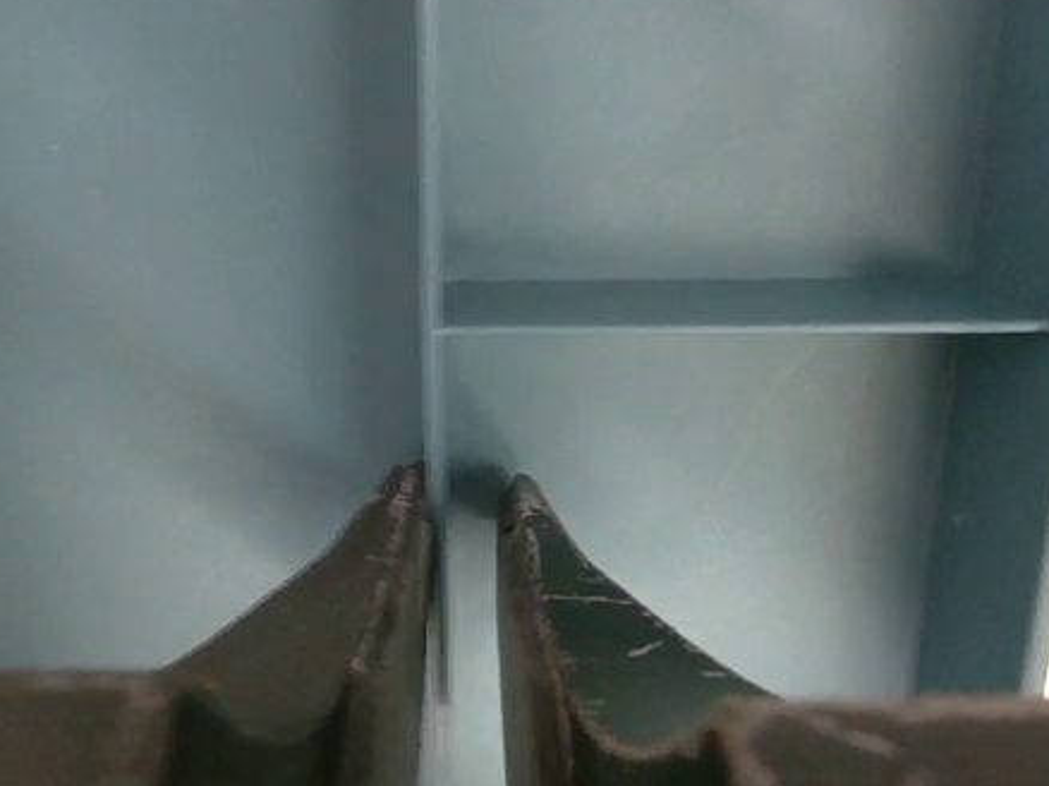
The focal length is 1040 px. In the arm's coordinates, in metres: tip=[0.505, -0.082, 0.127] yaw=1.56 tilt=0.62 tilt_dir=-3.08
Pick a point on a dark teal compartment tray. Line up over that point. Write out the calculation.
Dark teal compartment tray: at (338, 132)
Where the gripper would land: (457, 500)
Gap right in the image ≈ -0.016 m
Gap up in the image ≈ 0.052 m
Image right, in the arm's axes = (cos(yaw), sin(yaw)) = (cos(1.56), sin(1.56)) = (0.011, 1.000)
Image up, in the arm's axes = (-sin(yaw), cos(yaw)) = (-1.000, 0.011)
Move = gap right · image right + gap up · image up = -0.016 · (0.011, 1.000) + 0.052 · (-1.000, 0.011) = (-0.052, -0.015) m
Target = tip + move = (0.505, -0.082) + (-0.052, -0.015) = (0.453, -0.097) m
Length of the move = √((-0.052)² + (-0.015)²) = 0.054 m
Already lined up (within 0.02 m)? 0.054 ≥ 0.02, so no
